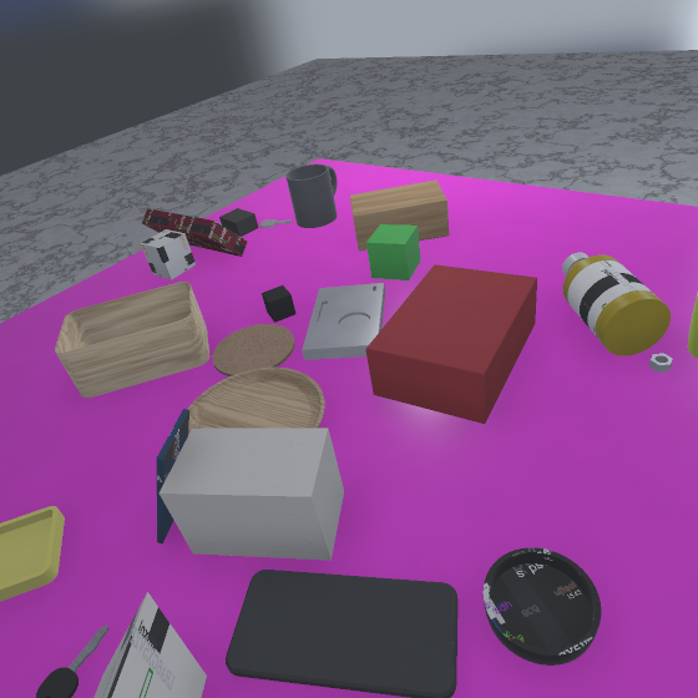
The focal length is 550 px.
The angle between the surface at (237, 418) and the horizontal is 0 degrees.
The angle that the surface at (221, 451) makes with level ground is 0 degrees.
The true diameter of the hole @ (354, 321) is 1.4 inches.
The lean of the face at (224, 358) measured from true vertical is 90 degrees.
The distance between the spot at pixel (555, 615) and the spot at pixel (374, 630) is 4.4 inches.
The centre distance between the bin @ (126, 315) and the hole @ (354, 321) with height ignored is 9.7 inches.
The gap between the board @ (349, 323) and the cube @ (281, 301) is 1.0 inches.
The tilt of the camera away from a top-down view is 54 degrees.
